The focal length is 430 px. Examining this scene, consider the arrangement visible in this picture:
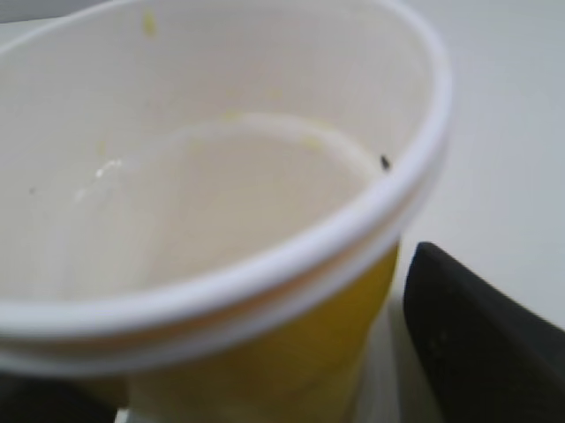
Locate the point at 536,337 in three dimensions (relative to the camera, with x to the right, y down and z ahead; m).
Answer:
(0.044, 0.025, 0.077)

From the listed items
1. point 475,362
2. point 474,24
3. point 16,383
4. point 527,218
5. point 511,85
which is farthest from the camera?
point 474,24

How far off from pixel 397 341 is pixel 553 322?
0.123 ft

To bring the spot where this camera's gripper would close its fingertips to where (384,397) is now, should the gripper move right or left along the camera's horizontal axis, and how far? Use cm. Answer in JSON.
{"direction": "right", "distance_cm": 2.4}

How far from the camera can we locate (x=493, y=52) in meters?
0.197

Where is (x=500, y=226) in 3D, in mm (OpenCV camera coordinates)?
(64, 9, 129)

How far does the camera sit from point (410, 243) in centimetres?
13.0

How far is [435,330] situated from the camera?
104 mm

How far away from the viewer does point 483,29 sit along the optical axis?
21.3 cm

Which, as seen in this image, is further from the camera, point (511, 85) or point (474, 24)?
point (474, 24)

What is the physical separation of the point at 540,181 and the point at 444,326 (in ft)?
0.229

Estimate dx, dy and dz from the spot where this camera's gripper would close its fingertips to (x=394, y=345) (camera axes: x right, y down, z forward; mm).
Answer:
(29, 12, -13)

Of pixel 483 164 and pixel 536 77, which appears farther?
pixel 536 77

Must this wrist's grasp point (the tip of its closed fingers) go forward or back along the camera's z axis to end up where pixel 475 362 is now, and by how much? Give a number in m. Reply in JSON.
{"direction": "back", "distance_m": 0.036}

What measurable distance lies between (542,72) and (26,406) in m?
0.203

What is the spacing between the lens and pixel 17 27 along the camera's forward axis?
13.39 inches

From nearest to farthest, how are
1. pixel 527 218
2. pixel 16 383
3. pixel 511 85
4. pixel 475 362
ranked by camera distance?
pixel 16 383 < pixel 475 362 < pixel 527 218 < pixel 511 85

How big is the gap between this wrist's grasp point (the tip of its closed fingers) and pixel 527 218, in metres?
0.076

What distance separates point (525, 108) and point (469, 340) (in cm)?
11.3

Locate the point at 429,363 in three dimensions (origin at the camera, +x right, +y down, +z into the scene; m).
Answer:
(0.036, 0.042, 0.108)

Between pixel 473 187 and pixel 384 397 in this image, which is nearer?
pixel 384 397

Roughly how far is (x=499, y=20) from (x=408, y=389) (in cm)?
19.2

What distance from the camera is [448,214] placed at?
13.5 centimetres

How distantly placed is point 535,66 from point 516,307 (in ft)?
0.450

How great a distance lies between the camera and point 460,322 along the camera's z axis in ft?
0.300

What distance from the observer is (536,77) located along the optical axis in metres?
0.179

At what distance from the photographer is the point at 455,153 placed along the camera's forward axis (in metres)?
0.154
